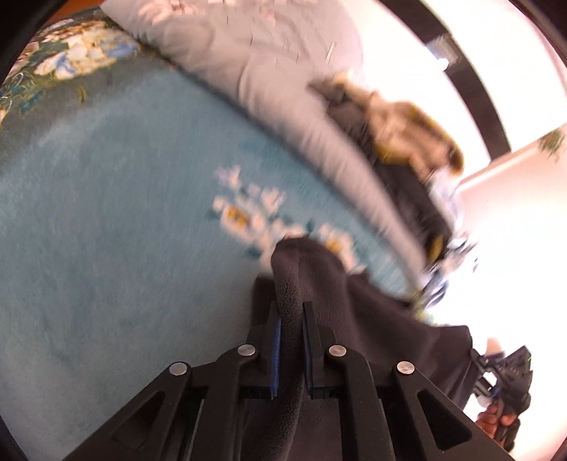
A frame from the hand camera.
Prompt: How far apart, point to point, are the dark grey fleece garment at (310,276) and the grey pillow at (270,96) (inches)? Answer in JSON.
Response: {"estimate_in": 11}

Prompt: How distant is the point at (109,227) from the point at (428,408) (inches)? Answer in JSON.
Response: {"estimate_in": 9}

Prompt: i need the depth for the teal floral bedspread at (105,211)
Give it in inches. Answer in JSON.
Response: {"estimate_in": 5}

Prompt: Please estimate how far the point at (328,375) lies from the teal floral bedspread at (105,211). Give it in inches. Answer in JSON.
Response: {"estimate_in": 8}

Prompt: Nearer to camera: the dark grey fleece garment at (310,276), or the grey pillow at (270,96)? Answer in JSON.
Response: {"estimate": "dark grey fleece garment"}

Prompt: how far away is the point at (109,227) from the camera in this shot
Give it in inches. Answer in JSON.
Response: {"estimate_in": 5}

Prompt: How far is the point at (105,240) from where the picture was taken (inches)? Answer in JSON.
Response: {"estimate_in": 5}

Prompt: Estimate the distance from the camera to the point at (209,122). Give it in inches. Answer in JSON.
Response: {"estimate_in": 10}

